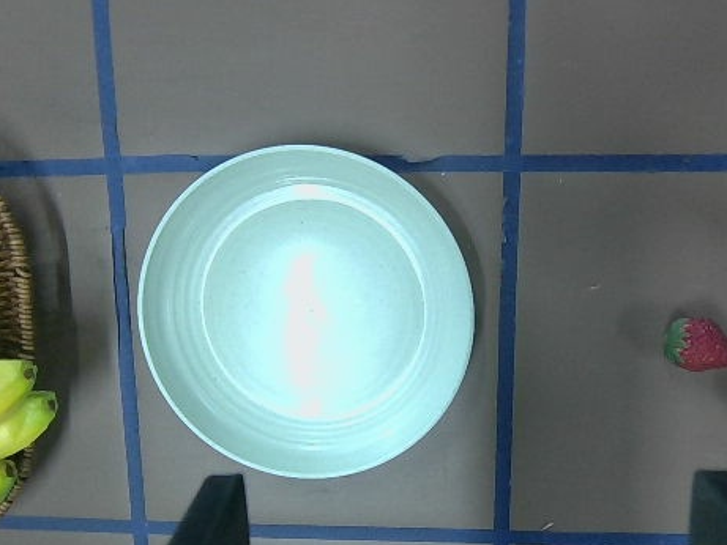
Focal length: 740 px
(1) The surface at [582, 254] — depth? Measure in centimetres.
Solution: About 42.7 centimetres
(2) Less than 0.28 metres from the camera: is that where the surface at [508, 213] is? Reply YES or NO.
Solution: NO
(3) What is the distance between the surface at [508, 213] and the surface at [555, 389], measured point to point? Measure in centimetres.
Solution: About 11.1 centimetres
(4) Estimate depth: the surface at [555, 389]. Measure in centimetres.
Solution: About 44.0 centimetres
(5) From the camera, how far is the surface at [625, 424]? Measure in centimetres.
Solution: About 43.7 centimetres
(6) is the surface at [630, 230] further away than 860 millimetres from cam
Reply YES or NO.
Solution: NO
